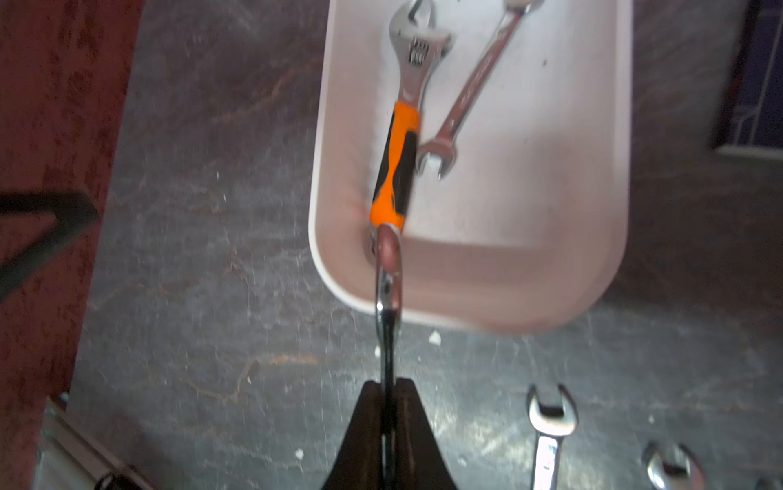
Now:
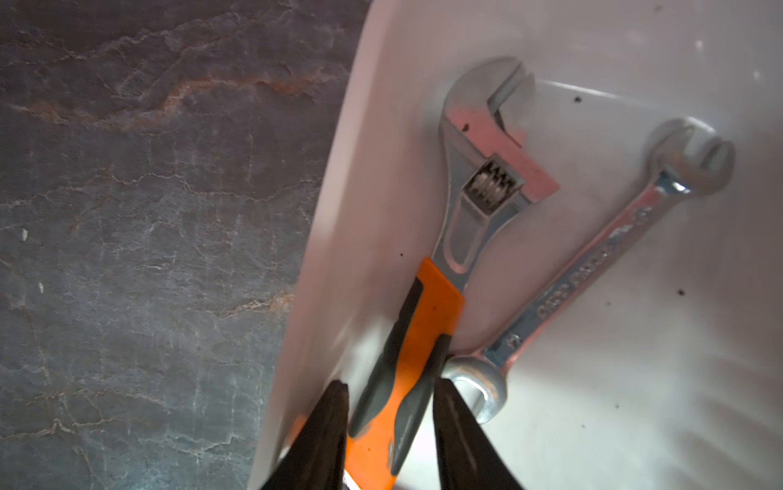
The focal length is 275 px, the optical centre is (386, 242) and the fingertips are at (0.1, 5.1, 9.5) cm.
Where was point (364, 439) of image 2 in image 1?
[378, 200]
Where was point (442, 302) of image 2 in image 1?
[405, 115]
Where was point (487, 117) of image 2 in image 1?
[408, 23]
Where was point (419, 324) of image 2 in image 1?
[396, 131]
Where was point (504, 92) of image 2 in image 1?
[415, 8]
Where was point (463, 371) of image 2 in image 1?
[427, 152]
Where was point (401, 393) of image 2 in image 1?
[393, 168]
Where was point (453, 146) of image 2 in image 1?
[400, 41]
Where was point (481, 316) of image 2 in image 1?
[433, 122]
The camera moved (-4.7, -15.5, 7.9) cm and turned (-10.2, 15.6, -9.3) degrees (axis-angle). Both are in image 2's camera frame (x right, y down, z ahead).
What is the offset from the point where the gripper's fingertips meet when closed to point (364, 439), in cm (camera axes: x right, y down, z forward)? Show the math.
Same point in image 1: (378, 200)
Lens distortion: small
Without the rotation = (378, 200) rotated by (10.2, -15.6, 9.3) degrees = (310, 137)
Parallax in y = 137 - 439 = -302 px
Pixels from centre = 137 - 242 = -105 px
Depth = (focal length × move down - pixels from centre × move ahead) / parallax = (275 × (-15.5) - (-105) × 7.9) / (-302) = (-4262.5 - (-829.5)) / (-302) = -3433 / (-302) = 11.4 cm
Right of the camera ≈ -0.9 cm
Down from the camera ≈ 7.6 cm
From the fingertips = (right, down, depth) - fingertips = (-0.9, 7.6, 11.4) - (0.1, 5.1, 9.5) = (-1.0, 2.5, 1.9) cm
Would closing now pinch that exact spot? no
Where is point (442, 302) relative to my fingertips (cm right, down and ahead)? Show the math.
Same point in image 1: (405, 115)
Lens distortion: small, but non-square pixels can throw off triangulation
Depth by eye ≈ 11.6 cm
Right of the camera = (x - centre x) × depth / focal length = (442 - 386) × 11.6 / 275 = 2.4 cm
Down from the camera = (y - centre y) × depth / focal length = (302 - 242) × 11.6 / 275 = 2.5 cm
From the fingertips = (right, down, depth) - fingertips = (2.4, 2.5, 11.6) - (0.1, 5.1, 9.5) = (2.3, -2.6, 2.1) cm
Would closing now pinch that exact spot? no
